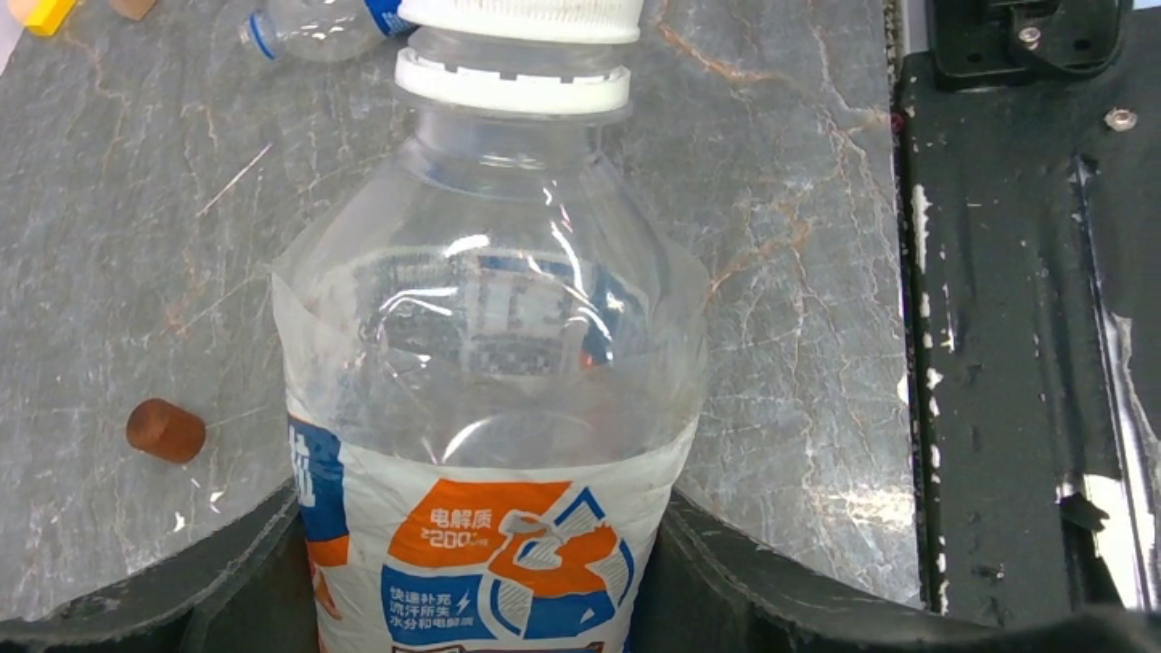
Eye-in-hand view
(1) Which direction, as seen by the camera, would carry the cap at 164,430 toward the bottle at 486,293 rather than away from it: left or right?
Solution: right
(2) Suppose a gust pushed the bottle at 486,293 leftward in the camera's view. Would that bring it nearer to the cap at 164,430 side to side?
Solution: yes
(3) Suppose a leash fixed at the camera lets a toy go as far as the bottle at 486,293 at most. Could the toy get to the cap at 164,430?
Solution: no
